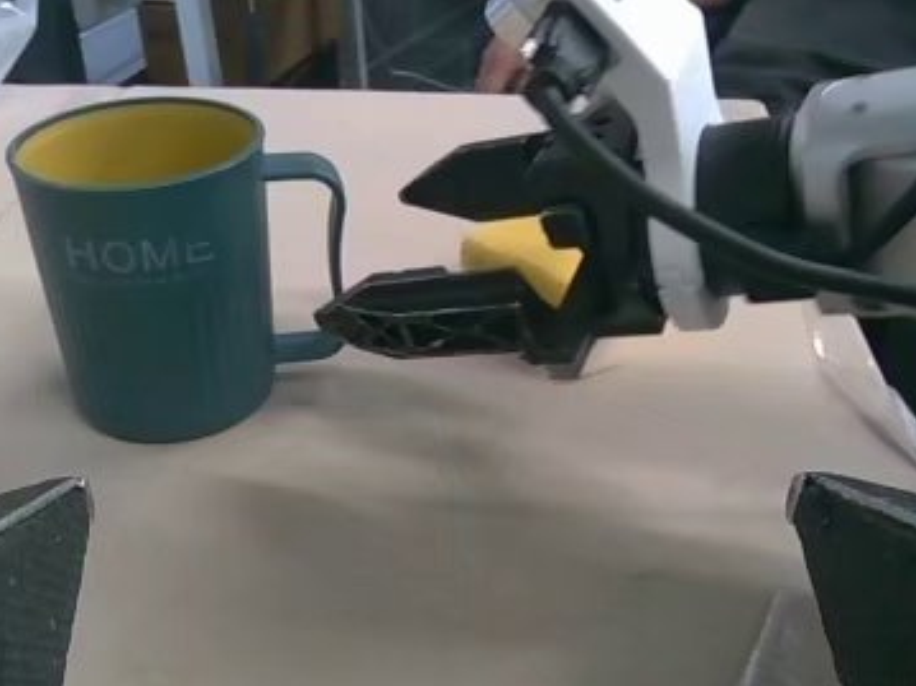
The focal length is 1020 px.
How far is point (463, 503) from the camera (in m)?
0.312
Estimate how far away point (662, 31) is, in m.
0.239
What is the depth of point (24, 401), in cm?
37.0
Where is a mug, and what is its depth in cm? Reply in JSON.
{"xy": [162, 269], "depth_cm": 30.0}
